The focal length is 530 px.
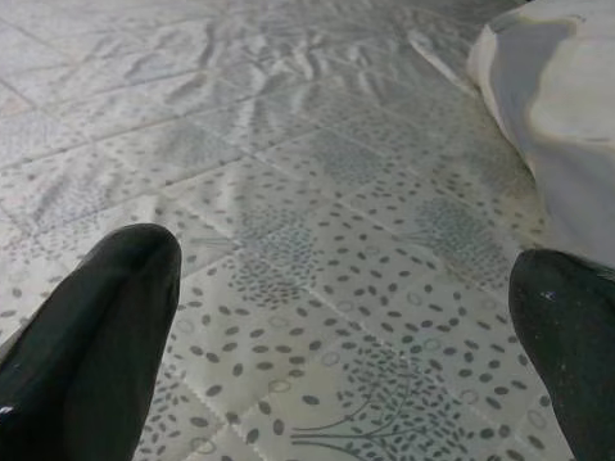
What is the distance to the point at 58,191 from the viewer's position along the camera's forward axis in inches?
15.69

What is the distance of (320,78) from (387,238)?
327mm

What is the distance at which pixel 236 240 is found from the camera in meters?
0.369

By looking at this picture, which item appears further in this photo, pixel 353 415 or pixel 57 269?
pixel 57 269

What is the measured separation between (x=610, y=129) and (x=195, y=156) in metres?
0.327

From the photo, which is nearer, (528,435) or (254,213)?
(528,435)

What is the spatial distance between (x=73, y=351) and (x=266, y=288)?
27.0 cm

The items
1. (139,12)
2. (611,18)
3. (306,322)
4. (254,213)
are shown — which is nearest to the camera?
(306,322)

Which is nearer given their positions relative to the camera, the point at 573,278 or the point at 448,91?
the point at 573,278

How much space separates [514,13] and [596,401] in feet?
2.041

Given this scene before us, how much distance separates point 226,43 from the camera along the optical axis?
2.359 feet

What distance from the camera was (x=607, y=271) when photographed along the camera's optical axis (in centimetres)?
8.1

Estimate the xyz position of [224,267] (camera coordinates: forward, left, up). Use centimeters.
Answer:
(34.5, 5.5, -2.5)

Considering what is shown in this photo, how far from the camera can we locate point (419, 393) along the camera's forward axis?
0.278 m

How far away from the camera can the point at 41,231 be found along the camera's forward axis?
0.359m

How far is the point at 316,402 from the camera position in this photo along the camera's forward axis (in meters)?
0.268

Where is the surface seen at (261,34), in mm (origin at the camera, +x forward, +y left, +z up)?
(772, 68, 292)

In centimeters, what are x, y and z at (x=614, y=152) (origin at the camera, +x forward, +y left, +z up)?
(33.9, -20.3, 5.2)

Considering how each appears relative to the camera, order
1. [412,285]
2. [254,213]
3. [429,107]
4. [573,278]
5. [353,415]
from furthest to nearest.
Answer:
[429,107] > [254,213] > [412,285] > [353,415] > [573,278]

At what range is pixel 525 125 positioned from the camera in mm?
476

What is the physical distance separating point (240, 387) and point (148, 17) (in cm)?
68.1

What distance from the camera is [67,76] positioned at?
0.581m
